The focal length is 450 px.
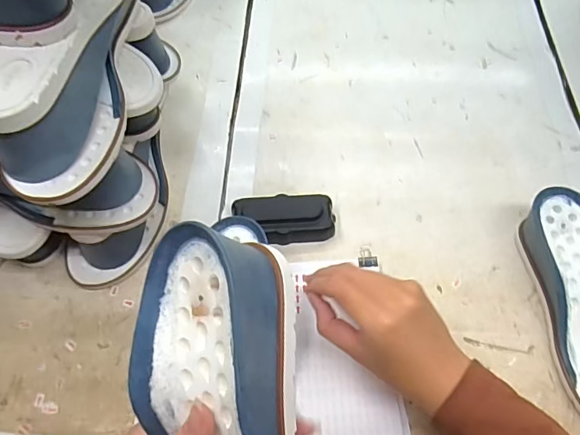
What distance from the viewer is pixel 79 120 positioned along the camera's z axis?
35.1cm

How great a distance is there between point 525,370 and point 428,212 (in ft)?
0.590

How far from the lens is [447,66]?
24.45 inches

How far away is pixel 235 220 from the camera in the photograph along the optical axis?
0.432 metres

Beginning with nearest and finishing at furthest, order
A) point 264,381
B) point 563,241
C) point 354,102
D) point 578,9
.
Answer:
1. point 264,381
2. point 563,241
3. point 354,102
4. point 578,9

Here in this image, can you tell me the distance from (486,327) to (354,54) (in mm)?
400

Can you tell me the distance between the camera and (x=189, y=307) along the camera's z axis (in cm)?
23.6

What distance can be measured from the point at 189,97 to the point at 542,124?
0.447 meters

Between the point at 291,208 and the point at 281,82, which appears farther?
the point at 281,82

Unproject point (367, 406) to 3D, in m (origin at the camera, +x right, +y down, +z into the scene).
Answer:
(0.067, 0.164, 0.394)

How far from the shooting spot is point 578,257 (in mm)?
428

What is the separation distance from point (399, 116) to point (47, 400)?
49.0 cm

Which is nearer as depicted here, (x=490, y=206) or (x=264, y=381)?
(x=264, y=381)

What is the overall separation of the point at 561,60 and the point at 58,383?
0.737 meters

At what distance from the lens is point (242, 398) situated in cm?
21.2

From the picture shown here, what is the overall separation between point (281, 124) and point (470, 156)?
0.757 ft

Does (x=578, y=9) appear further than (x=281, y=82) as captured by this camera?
Yes

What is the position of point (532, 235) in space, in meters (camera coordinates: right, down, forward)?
(0.239, 0.017, 0.448)

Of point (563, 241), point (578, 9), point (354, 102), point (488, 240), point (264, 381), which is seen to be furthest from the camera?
point (578, 9)

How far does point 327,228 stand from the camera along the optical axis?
0.479 metres

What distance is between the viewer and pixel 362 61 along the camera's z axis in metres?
0.626

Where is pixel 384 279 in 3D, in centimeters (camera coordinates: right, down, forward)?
(7.2, 4.7, 34.4)

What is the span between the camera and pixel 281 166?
21.23 inches
